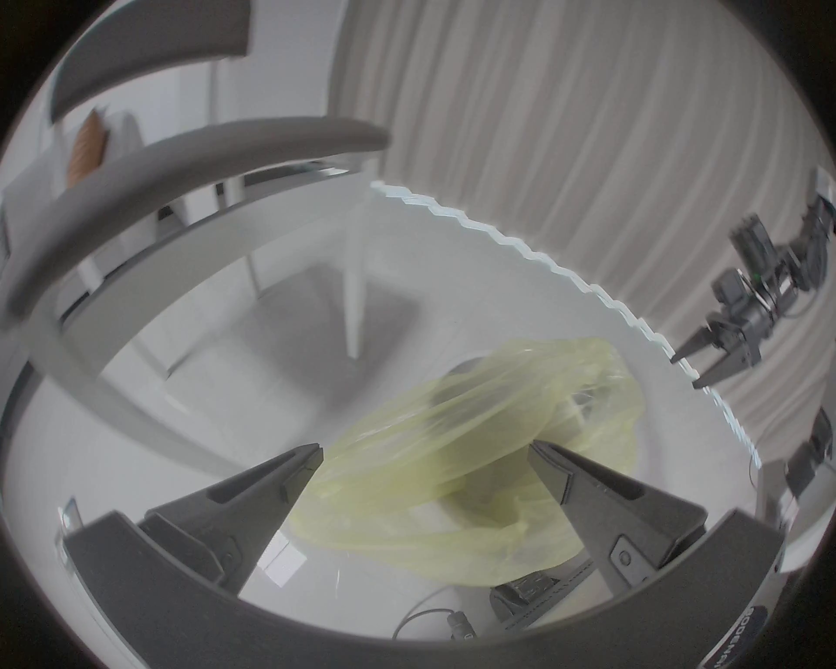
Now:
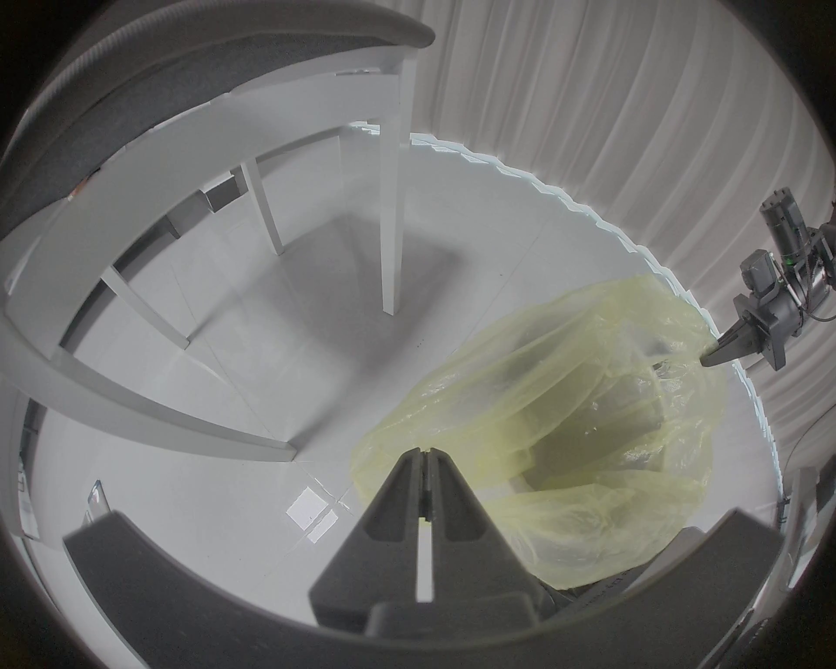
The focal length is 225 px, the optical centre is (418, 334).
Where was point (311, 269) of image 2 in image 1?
[285, 315]
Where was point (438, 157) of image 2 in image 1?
[407, 210]
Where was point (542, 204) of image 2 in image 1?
[500, 254]
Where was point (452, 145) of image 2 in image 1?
[421, 198]
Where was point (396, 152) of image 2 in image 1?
[356, 230]
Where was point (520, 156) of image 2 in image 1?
[481, 210]
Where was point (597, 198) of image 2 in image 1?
[552, 244]
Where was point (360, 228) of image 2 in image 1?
[332, 277]
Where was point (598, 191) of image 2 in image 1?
[552, 239]
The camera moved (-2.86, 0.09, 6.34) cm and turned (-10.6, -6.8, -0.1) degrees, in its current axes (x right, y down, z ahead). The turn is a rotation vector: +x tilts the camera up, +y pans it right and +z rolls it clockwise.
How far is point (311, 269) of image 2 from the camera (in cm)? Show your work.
In image 1: (285, 315)
Lens distortion: too large to triangulate
Estimated depth ≈ 50.9 cm
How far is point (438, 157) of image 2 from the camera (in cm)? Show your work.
In image 1: (407, 210)
Lens distortion: too large to triangulate
Estimated depth ≈ 101.1 cm
